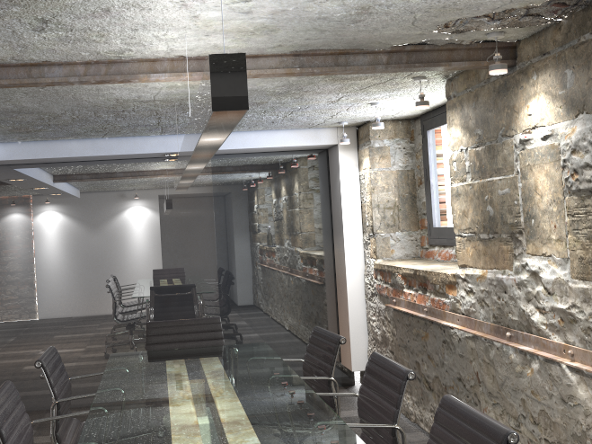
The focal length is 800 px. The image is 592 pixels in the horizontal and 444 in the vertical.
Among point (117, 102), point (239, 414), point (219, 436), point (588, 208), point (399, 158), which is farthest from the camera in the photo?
point (399, 158)

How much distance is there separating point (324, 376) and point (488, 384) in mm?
866

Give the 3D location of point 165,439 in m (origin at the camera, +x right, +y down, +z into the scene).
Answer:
(-0.43, 0.72, 2.64)

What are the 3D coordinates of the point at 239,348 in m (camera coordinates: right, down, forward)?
(-0.32, 0.72, 4.54)

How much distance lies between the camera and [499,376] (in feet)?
13.0

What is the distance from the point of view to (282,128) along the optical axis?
629 centimetres

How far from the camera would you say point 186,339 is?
4.94m

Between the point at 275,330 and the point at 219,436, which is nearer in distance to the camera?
the point at 219,436

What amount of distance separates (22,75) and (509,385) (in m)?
2.66

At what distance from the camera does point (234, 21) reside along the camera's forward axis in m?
2.88

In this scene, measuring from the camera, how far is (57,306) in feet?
21.0

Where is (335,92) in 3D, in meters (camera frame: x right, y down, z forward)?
(0.23, -0.76, 4.67)

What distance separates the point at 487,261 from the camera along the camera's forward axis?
4.10 meters

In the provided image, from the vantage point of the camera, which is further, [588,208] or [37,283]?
[37,283]

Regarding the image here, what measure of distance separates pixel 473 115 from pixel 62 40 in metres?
2.15

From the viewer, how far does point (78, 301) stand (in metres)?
6.44

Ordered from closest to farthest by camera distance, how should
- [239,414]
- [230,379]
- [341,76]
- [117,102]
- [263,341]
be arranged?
[239,414] → [230,379] → [341,76] → [117,102] → [263,341]

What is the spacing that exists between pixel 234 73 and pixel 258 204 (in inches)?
203

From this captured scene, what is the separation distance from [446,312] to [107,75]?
7.78 feet

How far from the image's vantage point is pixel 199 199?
6.63 m

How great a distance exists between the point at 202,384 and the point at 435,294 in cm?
183

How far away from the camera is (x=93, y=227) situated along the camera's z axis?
6473 mm

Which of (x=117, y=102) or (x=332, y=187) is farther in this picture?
(x=332, y=187)
